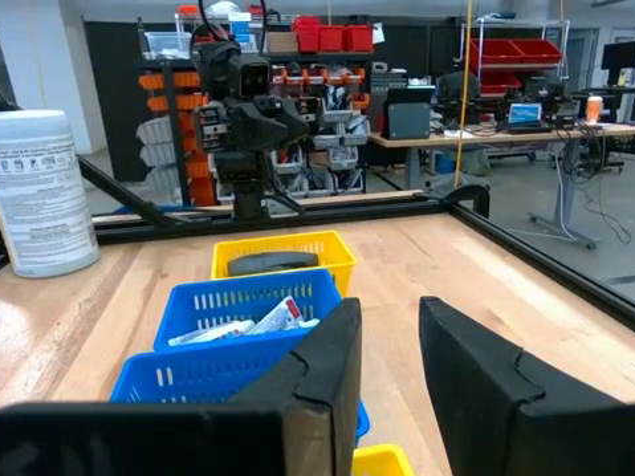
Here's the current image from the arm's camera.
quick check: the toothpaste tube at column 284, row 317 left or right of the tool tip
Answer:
Left, as far as I can tell.
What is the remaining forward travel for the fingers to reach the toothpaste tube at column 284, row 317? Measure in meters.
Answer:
0.268m.
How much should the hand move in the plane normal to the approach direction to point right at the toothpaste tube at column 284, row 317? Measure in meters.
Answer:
Move the gripper 0.071m left and 0.161m down.
